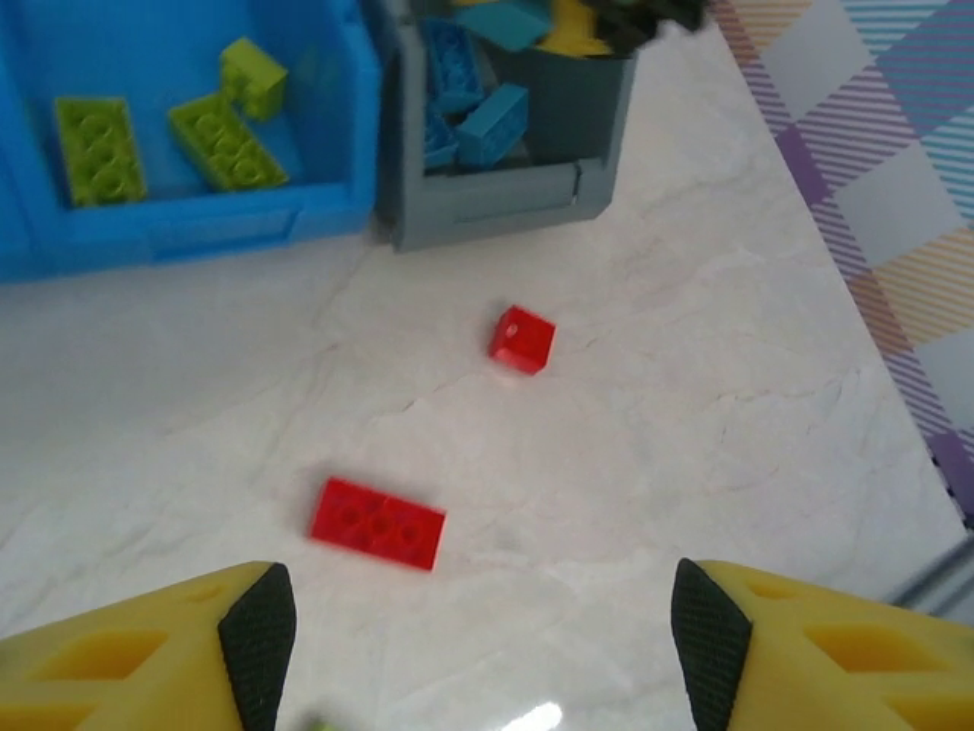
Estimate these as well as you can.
[request] From the camera's point of view, which way should the gripper move to get away from the long red brick seen at (376,521), right or left?
[reply] right
[request] If the camera rolled a full turn around its lens axis, which side of the image would the blue bin seen at (151,230) be on, left or right?
[reply] left
[request] If the blue bin seen at (151,230) swapped spots with whatever lies at the centre of the frame, would the centre item head right or left?
[reply] left
[request] From the wrist camera's view, if the gripper slides right, is it moving toward or away from the long red brick seen at (376,521)?
[reply] away from
